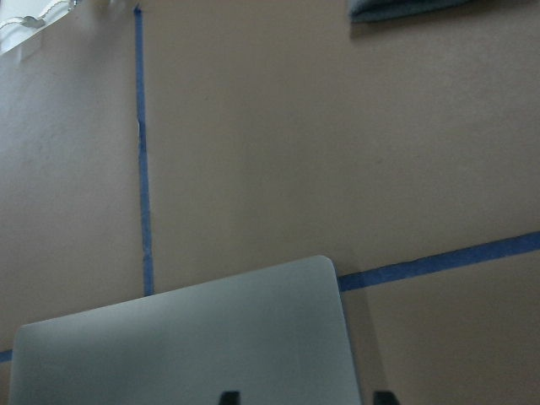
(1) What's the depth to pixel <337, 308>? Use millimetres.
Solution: about 244 mm
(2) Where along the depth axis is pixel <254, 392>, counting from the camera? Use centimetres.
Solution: about 25.2 cm
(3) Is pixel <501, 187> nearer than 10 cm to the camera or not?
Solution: no
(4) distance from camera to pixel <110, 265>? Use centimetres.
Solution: about 34.3 cm
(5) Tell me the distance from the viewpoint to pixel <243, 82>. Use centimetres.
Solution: about 33.9 cm
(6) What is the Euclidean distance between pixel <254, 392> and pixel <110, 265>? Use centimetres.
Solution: about 17.2 cm
